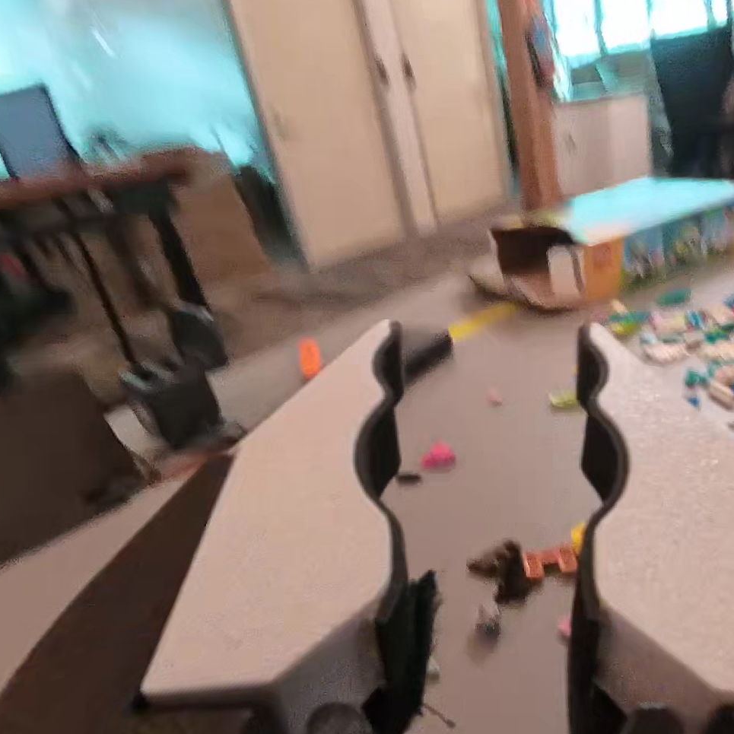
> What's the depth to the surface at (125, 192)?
Depth: 165.8 centimetres.
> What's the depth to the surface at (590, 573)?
Depth: 6.9 centimetres.
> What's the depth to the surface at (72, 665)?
Depth: 7.1 centimetres.
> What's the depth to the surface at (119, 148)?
Depth: 222.7 centimetres.
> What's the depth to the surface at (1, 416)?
Depth: 51.6 centimetres.
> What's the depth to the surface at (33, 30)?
Depth: 351.2 centimetres.
